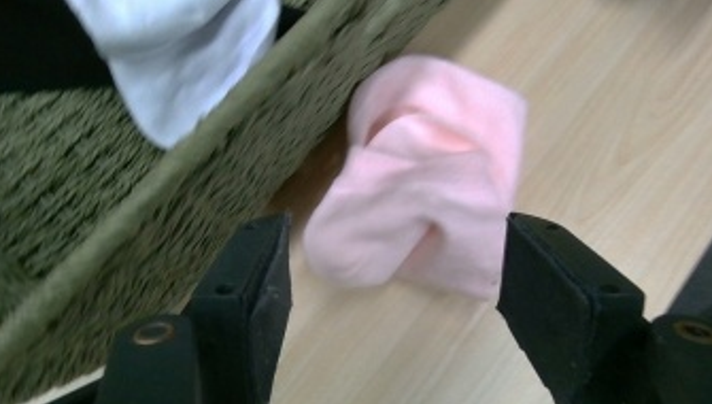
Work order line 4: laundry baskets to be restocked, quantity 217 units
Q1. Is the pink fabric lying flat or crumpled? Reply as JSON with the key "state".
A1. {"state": "crumpled"}

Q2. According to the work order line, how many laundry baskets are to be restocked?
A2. 217 units

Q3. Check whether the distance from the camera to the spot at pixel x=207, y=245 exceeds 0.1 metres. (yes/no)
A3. yes

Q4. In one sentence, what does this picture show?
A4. A gripper's two dark jaws are poised around a crumpled pink cloth on a light wood-look surface, beside a green woven basket with a pale cloth hanging over its edge.

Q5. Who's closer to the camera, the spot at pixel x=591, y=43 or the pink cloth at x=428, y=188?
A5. pink cloth at x=428, y=188

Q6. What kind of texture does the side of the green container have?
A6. A woven, wicker-like texture

